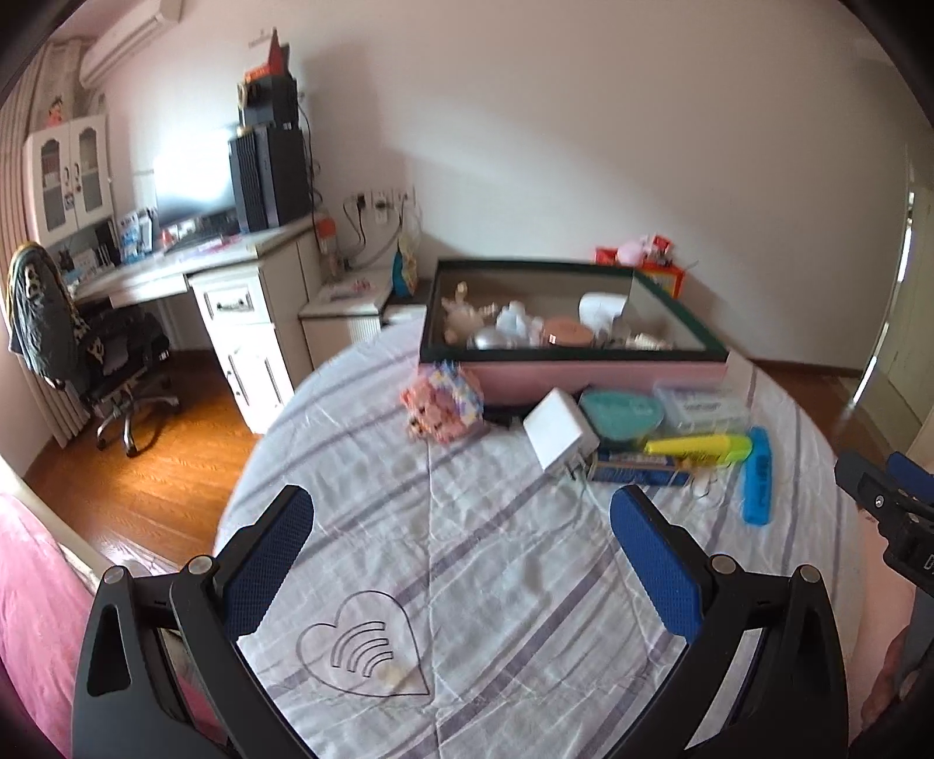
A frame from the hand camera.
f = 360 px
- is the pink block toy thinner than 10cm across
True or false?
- True.
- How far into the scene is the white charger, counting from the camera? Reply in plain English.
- The z-distance from the camera to the white charger is 23.5cm.
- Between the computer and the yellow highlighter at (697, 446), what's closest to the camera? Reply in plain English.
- Between the computer and the yellow highlighter at (697, 446), the lens is nearest to the yellow highlighter.
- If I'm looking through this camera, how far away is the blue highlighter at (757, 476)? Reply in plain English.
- The blue highlighter at (757, 476) appears at a camera distance of 19.7cm.
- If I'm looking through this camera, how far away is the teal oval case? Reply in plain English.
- The range from the camera to the teal oval case is 24.7cm.
